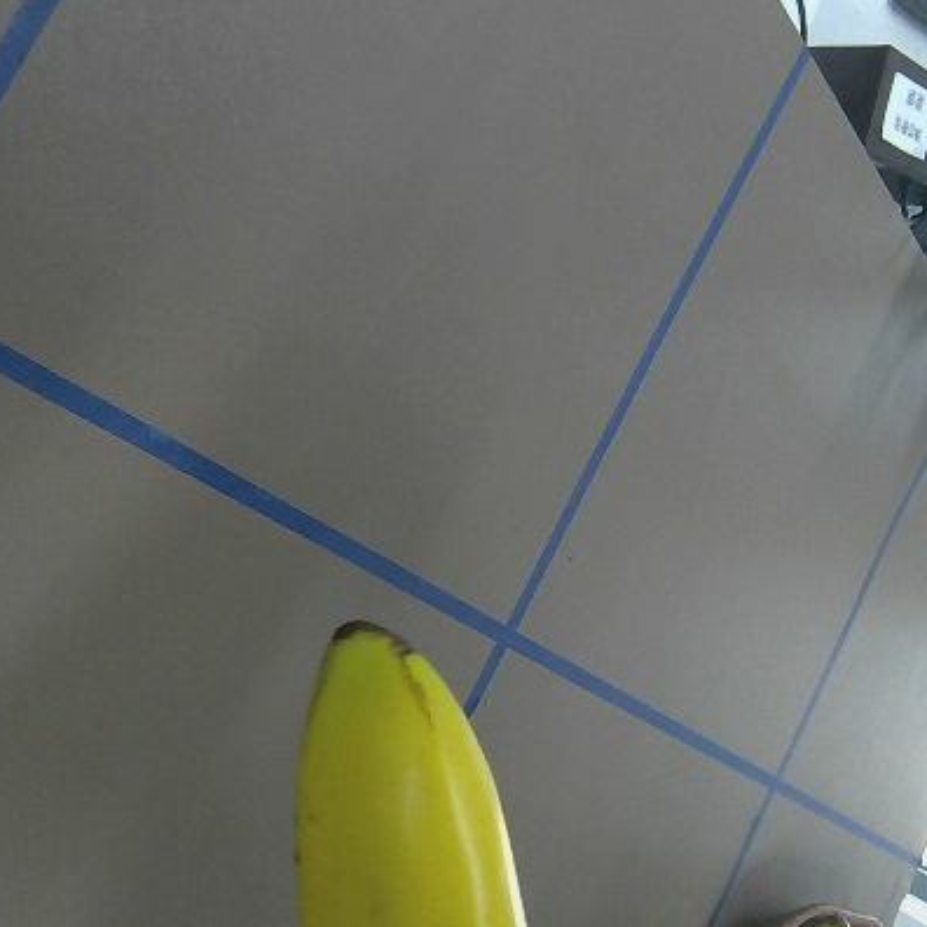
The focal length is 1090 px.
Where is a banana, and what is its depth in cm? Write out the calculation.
Position in the image: (403, 843)
Edge pixels: (300, 776), (490, 776)
Size in pixels = 490 − 300 = 190 px
Physical size ≈ 3.2 cm
Depth = focal length × physical size ÷ size in pixels = 1090 × 3.2 ÷ 190 = 18.4 cm
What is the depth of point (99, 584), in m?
0.437
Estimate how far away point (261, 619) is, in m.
0.495
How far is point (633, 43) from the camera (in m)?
0.564
